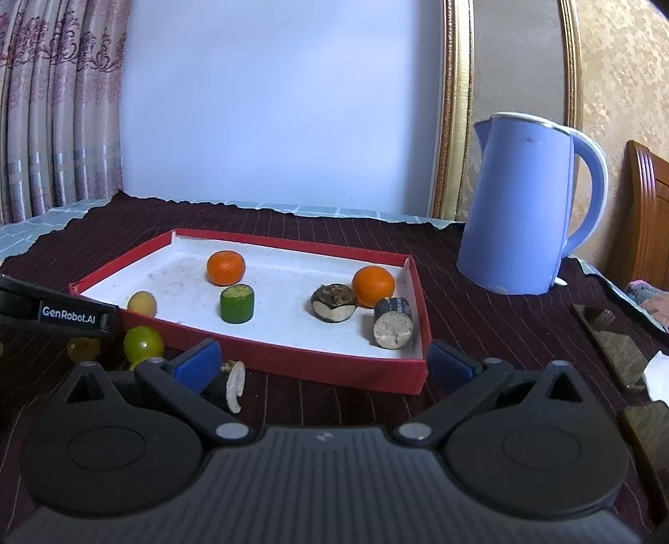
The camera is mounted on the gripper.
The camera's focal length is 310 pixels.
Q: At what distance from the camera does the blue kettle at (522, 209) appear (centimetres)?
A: 31.8
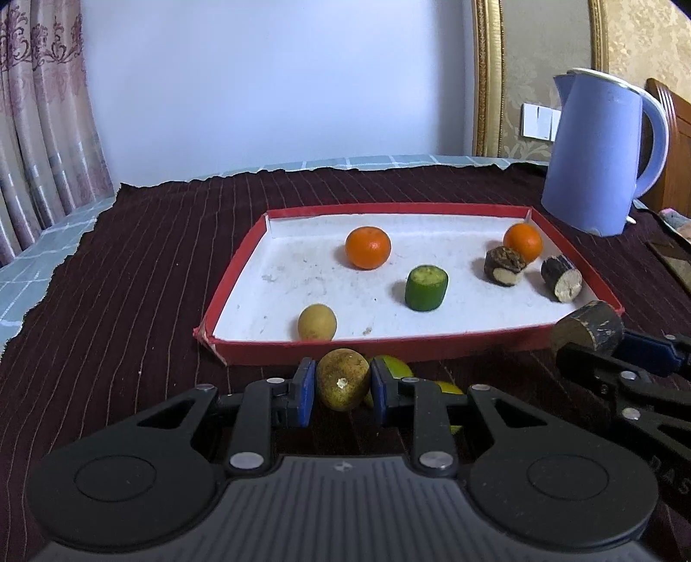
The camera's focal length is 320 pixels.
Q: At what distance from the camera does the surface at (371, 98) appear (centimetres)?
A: 76.5
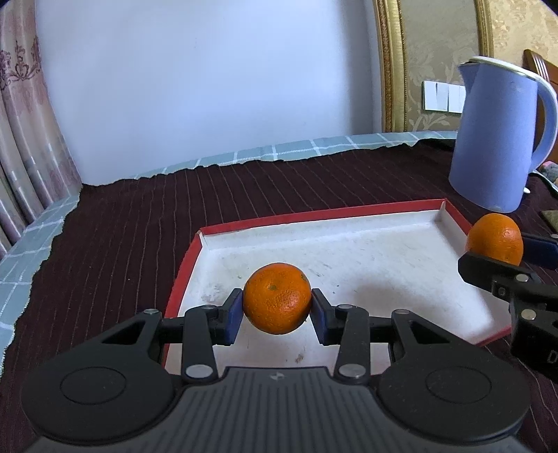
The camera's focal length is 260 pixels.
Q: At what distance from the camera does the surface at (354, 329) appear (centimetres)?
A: 8.3
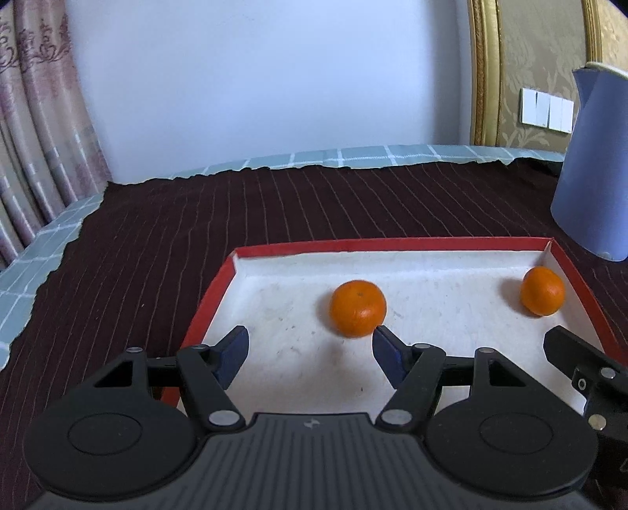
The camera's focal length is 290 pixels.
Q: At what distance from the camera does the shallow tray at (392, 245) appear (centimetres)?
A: 24.5
